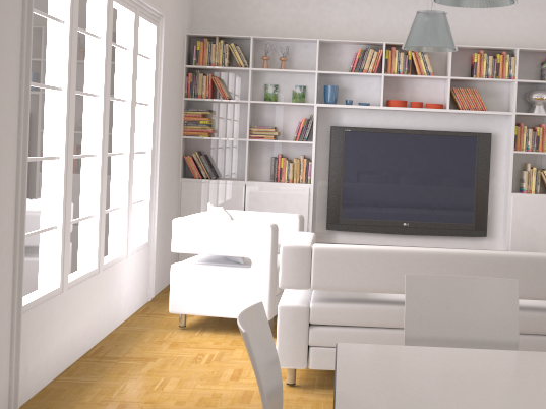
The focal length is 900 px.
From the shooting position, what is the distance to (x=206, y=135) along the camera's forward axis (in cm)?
920

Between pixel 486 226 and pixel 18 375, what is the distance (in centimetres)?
568

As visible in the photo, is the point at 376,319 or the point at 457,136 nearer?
the point at 376,319

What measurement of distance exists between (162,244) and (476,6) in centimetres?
439

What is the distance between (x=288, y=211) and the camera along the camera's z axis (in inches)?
359

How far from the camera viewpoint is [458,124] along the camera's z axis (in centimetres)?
920

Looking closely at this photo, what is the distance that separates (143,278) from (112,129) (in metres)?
1.61

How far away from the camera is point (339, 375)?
114 inches

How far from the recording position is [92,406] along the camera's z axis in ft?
16.2

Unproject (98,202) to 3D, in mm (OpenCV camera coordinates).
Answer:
(-1186, -14, 6256)

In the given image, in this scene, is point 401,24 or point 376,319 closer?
point 376,319

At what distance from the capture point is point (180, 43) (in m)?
8.84

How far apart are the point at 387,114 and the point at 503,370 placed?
6.42 m

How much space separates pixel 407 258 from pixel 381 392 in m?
2.56

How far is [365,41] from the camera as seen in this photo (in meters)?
8.95

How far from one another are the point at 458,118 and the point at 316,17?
181cm

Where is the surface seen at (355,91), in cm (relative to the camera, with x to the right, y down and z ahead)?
(85, -118, 927)

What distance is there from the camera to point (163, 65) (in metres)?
8.08

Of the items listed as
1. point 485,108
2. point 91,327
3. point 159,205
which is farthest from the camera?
point 485,108

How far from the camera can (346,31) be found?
30.6 ft

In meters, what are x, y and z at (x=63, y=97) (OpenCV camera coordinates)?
(-1.23, -0.64, 5.41)

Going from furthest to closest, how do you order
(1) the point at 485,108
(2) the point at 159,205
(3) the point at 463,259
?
(1) the point at 485,108 → (2) the point at 159,205 → (3) the point at 463,259

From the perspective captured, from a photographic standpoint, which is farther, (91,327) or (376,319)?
(91,327)
